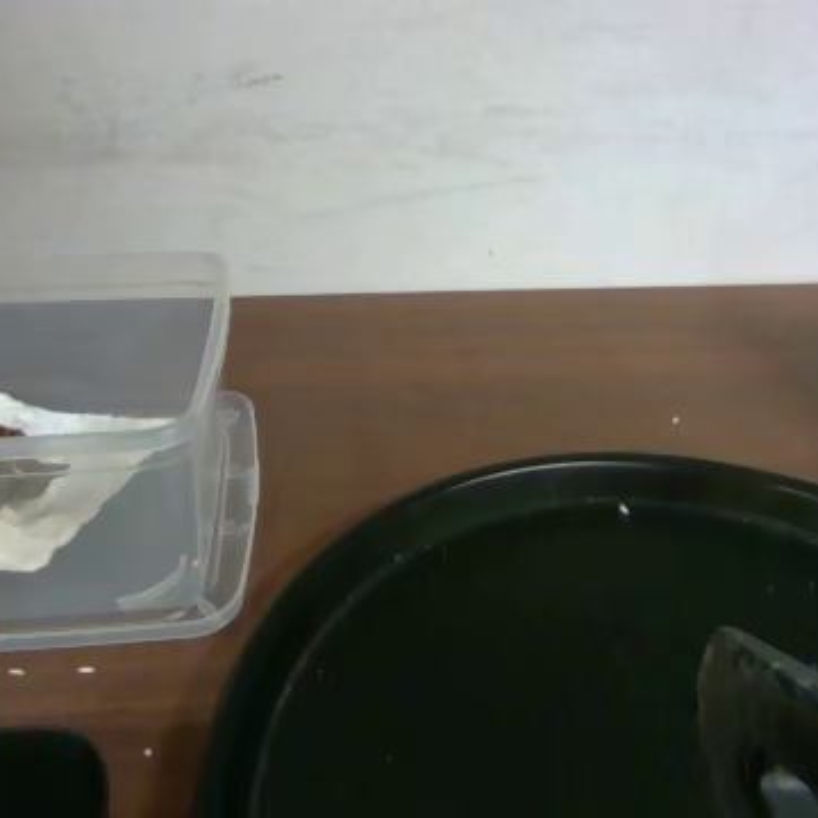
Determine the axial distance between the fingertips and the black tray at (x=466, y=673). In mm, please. about 149 mm
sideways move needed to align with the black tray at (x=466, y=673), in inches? 1.9 in right
